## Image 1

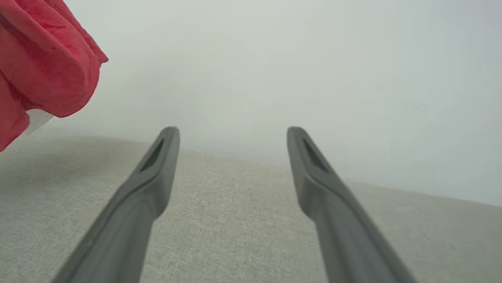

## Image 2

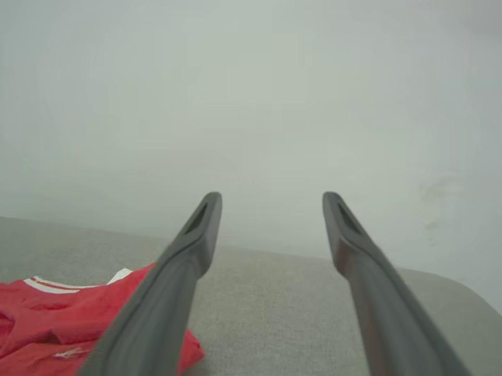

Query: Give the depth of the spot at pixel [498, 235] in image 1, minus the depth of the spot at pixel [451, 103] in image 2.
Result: -7.2 inches
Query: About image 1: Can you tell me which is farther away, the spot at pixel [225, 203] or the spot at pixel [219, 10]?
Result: the spot at pixel [219, 10]
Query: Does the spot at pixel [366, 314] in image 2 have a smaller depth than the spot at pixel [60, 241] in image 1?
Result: yes
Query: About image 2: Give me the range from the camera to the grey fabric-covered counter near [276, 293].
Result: 14.0 inches
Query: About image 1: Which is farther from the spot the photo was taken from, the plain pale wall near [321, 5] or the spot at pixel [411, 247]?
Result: the plain pale wall near [321, 5]
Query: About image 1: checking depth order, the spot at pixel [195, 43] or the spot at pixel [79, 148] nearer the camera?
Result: the spot at pixel [79, 148]
